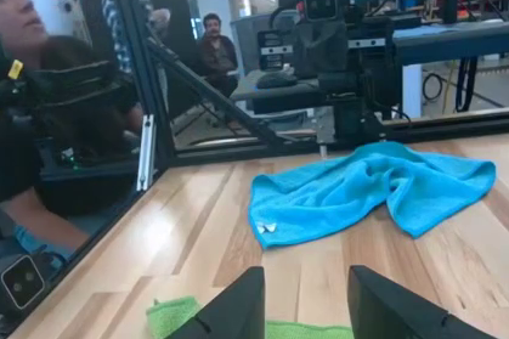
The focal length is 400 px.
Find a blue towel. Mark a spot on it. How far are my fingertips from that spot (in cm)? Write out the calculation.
Where the fingertips would meet: pixel (306, 279), depth ≈ 10.9 cm
Blue towel: pixel (311, 199), depth ≈ 51.0 cm
Forward = object depth - fingertip depth = 51.0 - 10.9 = 40.1 cm
Right of the fingertips ≈ 4.5 cm
Down from the fingertips ≈ -3.5 cm
Distance = √(forward² + right² + down²) = √(40.1² + 4.5² + (-3.5)²) = 40.5 cm
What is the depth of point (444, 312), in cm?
7.5
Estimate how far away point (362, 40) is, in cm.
56.9
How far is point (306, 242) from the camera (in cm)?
45.4
